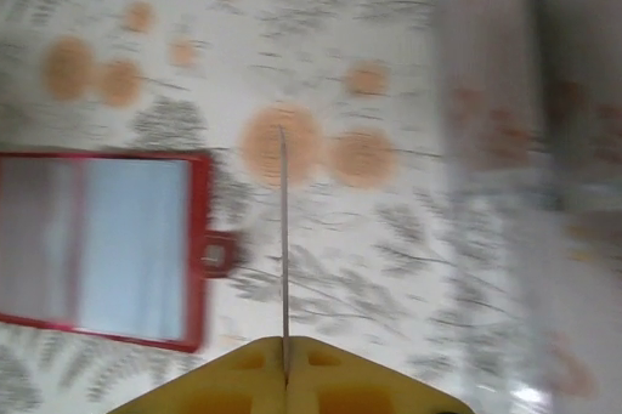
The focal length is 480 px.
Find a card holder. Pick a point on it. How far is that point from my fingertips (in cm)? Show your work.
Where the fingertips would meet: pixel (285, 359), depth ≈ 9.3 cm
Card holder: pixel (101, 247), depth ≈ 27.4 cm
Forward = object depth − fingertip depth = 27.4 − 9.3 = 18.1 cm
Right of the fingertips ≈ -10.4 cm
Down from the fingertips ≈ 0.4 cm
Distance = √(forward² + right² + down²) = √(18.1² + (-10.4)² + 0.4²) = 20.9 cm
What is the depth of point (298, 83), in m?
0.240
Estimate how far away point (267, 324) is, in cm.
23.9
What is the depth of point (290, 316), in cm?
23.6
